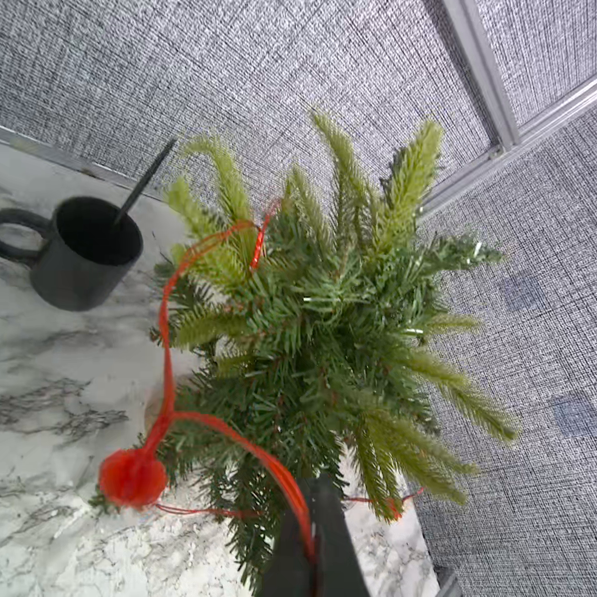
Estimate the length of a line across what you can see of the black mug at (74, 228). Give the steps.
Real size ≈ 10.4 cm
Opposite edges: (30, 277), (101, 199)
Size in the image = √((101 − 30)² + (277 − 199)²) = 105 px
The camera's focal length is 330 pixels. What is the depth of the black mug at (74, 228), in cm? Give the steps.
Distance = focal length × real size / size in the image = 330 × 10.4 / 105 = 32.7 cm
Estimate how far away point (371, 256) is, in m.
0.22
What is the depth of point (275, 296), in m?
0.20
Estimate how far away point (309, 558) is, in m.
0.06
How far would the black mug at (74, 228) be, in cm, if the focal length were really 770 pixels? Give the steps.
Distance = focal length × real size / size in the image = 770 × 10.4 / 105 = 76.3 cm
